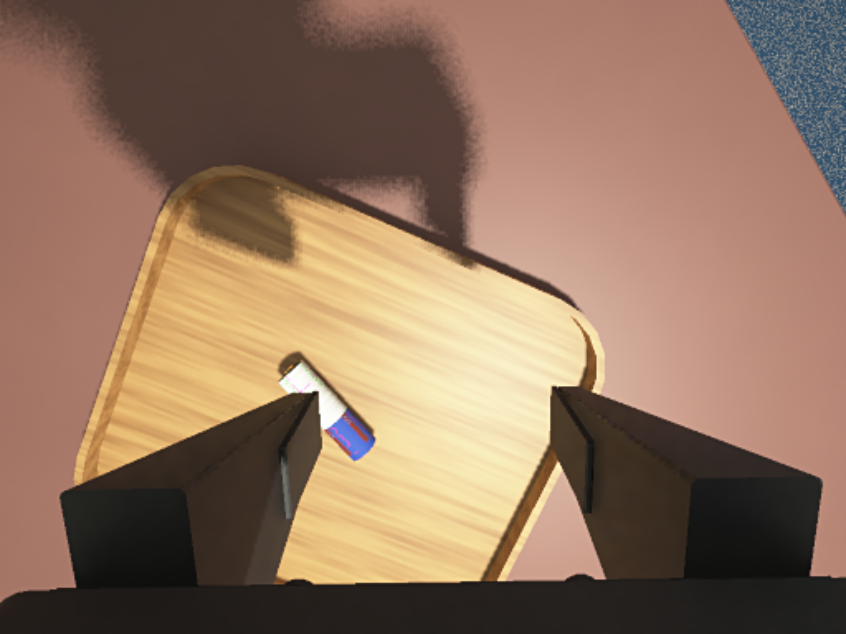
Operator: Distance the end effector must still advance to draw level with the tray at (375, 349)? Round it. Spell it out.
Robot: Four inches
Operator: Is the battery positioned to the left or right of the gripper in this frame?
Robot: Left
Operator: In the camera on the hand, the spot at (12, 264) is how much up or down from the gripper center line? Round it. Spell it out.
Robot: One inch up
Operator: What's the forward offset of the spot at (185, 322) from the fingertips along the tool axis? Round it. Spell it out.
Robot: Four inches
